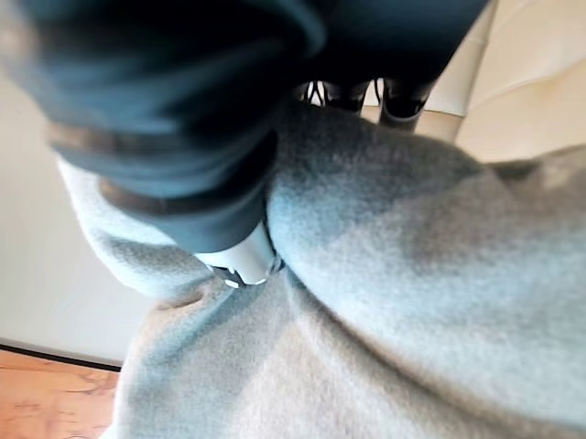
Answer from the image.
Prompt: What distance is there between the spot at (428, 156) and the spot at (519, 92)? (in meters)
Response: 0.693 meters

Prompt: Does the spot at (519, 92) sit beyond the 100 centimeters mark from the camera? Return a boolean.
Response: false

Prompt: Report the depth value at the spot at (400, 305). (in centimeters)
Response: 8.4 centimeters

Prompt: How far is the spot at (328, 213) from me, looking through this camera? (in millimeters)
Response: 80 millimeters

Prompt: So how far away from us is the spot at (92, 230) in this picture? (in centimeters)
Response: 9.0 centimeters

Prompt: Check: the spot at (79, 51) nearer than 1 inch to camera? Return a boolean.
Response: false

